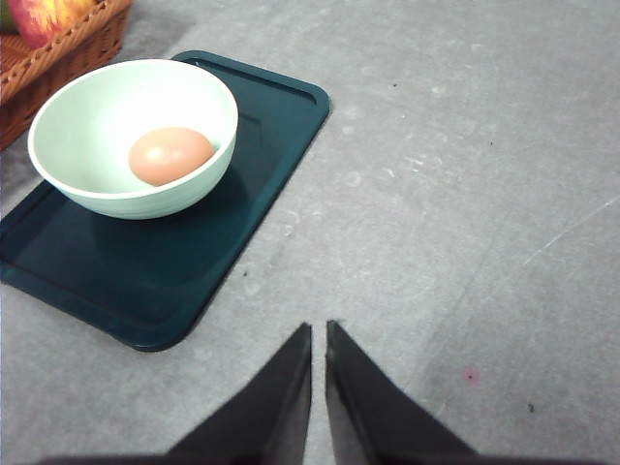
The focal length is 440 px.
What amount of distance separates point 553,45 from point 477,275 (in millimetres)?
307

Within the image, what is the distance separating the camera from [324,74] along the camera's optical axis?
0.43 m

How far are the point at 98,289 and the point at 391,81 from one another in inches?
12.30

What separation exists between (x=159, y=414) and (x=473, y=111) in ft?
1.15

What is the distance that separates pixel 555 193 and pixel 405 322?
17.2 centimetres

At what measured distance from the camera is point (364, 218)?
333 mm

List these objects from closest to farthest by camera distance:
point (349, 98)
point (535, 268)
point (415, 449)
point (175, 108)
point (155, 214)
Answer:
point (415, 449), point (155, 214), point (535, 268), point (175, 108), point (349, 98)

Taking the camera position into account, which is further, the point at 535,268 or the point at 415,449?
the point at 535,268

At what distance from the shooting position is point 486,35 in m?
0.47

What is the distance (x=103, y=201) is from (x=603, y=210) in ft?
1.18

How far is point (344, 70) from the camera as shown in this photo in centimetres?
43.2

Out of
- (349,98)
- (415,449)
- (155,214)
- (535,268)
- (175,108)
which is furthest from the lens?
(349,98)

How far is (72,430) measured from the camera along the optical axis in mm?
247

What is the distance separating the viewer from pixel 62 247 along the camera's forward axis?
30.8cm

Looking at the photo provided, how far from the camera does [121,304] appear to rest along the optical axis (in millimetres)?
285

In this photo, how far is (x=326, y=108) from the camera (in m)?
0.39

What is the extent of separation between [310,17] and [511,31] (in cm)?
21.8

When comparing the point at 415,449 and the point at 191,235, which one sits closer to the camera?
the point at 415,449

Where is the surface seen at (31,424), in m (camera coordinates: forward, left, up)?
(0.247, 0.162, -0.109)

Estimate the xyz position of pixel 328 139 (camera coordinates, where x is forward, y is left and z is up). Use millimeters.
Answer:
(378, -9, 79)

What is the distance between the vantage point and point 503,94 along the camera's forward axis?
1.369ft

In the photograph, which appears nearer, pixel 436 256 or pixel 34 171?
pixel 436 256

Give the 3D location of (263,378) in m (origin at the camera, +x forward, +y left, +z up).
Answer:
(0.091, 0.011, -0.031)
